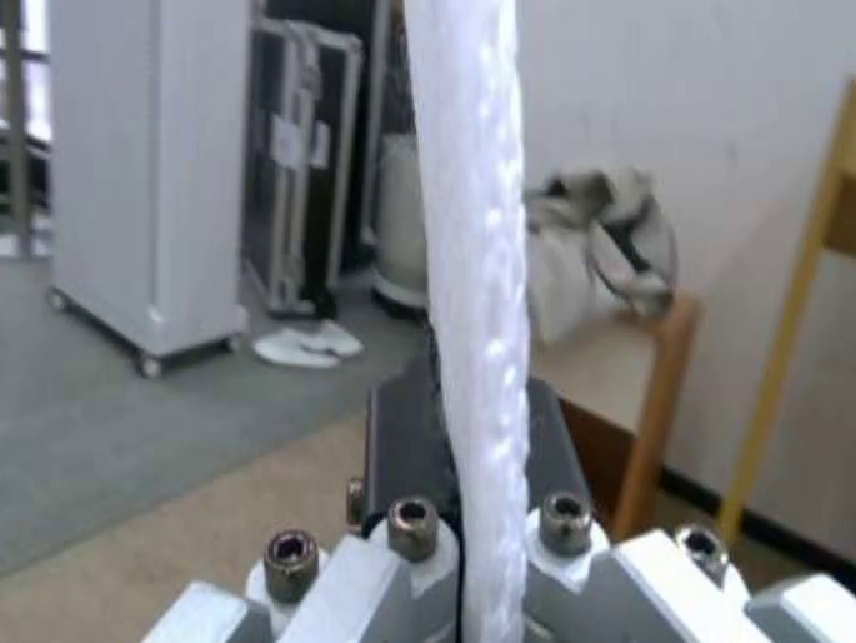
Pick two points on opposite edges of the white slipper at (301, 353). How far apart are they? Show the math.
Real size ≈ 23.6 cm
Edges: (260, 337), (333, 367)
Apparent size = √((333 − 260)² + (367 − 337)²) = 79 px
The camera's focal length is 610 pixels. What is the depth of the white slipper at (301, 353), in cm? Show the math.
Depth = focal length × real size ÷ apparent size = 610 × 23.6 ÷ 79 = 182.2 cm
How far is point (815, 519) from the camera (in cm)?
147.1
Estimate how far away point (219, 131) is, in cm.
166.1
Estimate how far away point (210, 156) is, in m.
1.654
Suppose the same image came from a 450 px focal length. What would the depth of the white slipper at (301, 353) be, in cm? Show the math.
Depth = focal length × real size ÷ apparent size = 450 × 23.6 ÷ 79 = 134.4 cm
